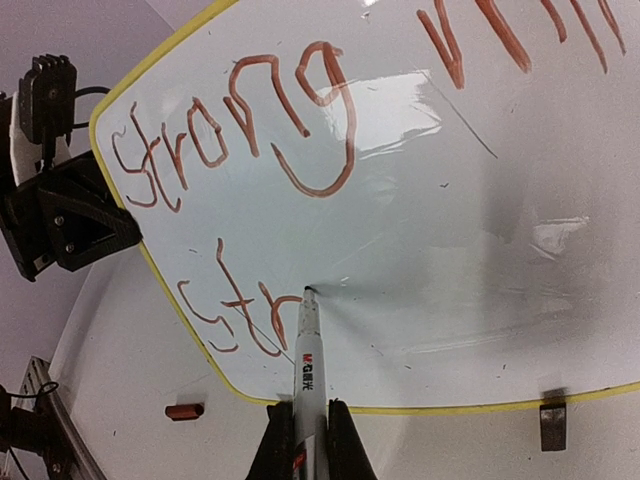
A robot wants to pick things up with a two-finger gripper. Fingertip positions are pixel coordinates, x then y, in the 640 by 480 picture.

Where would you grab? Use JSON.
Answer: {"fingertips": [[162, 416], [214, 408]]}

